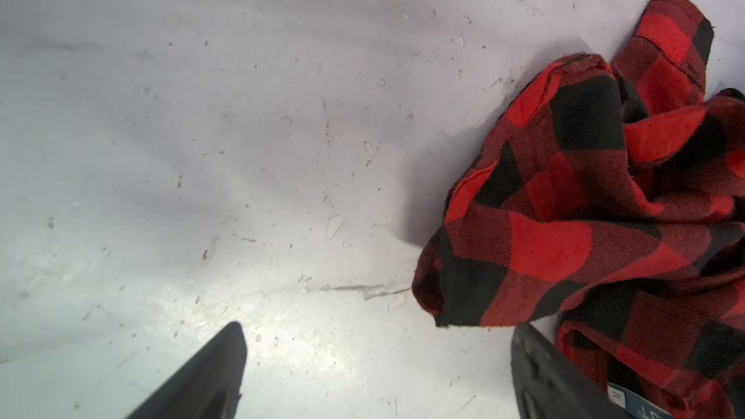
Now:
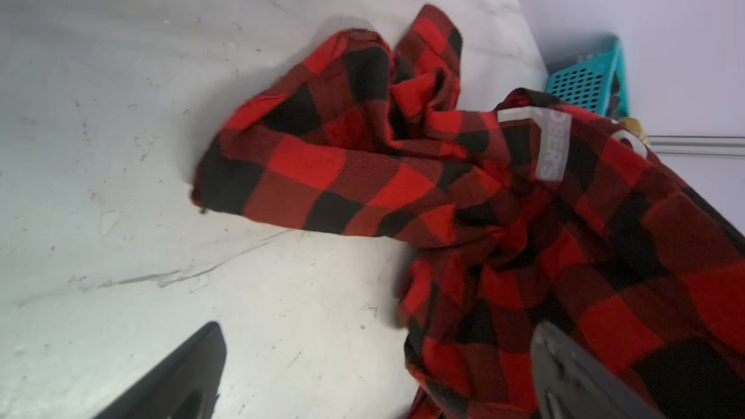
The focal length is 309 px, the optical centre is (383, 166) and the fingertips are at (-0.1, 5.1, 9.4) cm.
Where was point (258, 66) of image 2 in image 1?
[480, 67]
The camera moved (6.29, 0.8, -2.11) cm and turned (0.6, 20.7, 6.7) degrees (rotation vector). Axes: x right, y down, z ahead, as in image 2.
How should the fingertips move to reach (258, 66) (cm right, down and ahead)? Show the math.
Same point in image 1: (480, 67)
Lens distortion: small
Without the rotation = (480, 67) rotated by (-0.6, -20.7, -6.7) degrees = (354, 70)
Disparity in x = 354 − 258 = 96 px
Pixels from centre = 354 − 383 = -29 px
Depth = (focal length × move right − pixels from centre × move ahead) / disparity = (309 × 6.29 − (-29) × (-2.11)) / 96 = (1943.61 − 61.19) / 96 = 1882.42 / 96 = 19.6 cm
Right of the camera ≈ -7.9 cm
Down from the camera ≈ -5.9 cm
From the fingertips = (right, down, depth) − fingertips = (-7.9, -5.9, 19.6) − (-0.1, 5.1, 9.4) = (-7.8, -11.0, 10.2) cm
If I closed now, would that point be between the fingertips? no
